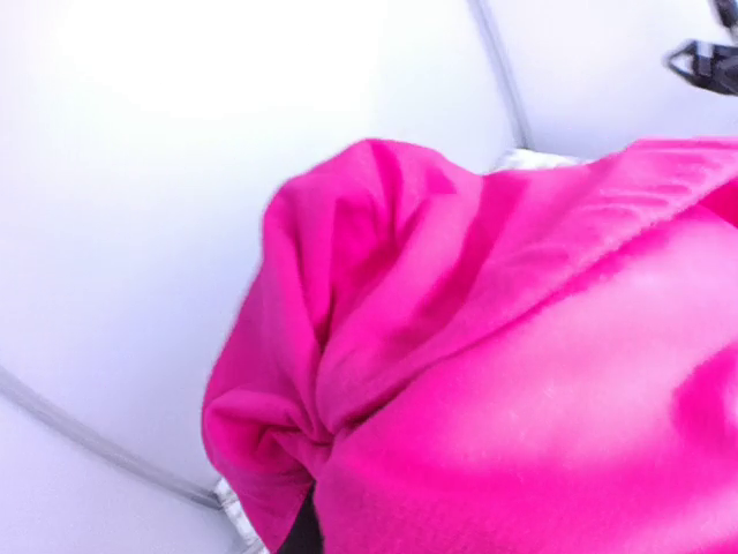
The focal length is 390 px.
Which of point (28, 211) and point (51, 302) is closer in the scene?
point (28, 211)

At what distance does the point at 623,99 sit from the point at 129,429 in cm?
120.1

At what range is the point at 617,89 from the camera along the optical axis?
697 millimetres

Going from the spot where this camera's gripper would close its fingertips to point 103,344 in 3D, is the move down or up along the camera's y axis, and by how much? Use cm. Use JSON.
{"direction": "down", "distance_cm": 5.9}

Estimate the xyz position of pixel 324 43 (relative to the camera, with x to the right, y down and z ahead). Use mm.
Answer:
(-70, -388, 593)

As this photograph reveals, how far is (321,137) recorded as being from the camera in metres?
0.648

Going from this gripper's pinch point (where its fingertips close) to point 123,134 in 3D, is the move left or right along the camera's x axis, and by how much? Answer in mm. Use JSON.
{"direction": "left", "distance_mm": 330}

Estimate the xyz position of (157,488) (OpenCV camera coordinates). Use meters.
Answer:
(-0.389, 0.406, 0.587)

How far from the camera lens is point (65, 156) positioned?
1.313ft

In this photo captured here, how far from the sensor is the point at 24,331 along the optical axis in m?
0.413

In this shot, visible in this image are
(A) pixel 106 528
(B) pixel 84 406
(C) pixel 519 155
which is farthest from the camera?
(C) pixel 519 155

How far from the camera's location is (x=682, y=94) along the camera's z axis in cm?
57.7

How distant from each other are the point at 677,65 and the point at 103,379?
94.0 centimetres

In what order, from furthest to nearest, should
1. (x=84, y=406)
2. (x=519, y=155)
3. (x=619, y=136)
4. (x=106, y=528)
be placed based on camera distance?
(x=519, y=155)
(x=619, y=136)
(x=84, y=406)
(x=106, y=528)

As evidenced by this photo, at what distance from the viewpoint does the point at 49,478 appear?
360 mm

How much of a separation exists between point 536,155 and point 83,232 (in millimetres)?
1002

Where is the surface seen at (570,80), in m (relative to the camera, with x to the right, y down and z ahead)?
(0.487, -0.454, 0.775)

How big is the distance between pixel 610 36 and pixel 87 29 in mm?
935

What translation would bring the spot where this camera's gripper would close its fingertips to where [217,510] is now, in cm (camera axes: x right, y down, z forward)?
(-29.6, 42.4, 55.5)

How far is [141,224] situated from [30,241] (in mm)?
168

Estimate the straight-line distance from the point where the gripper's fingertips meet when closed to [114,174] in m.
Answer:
0.532

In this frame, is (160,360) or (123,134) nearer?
(123,134)

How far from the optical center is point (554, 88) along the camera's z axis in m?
0.827

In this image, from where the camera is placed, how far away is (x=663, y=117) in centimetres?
65.2

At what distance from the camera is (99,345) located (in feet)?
1.632

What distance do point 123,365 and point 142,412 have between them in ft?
0.325

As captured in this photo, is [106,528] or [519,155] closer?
[106,528]
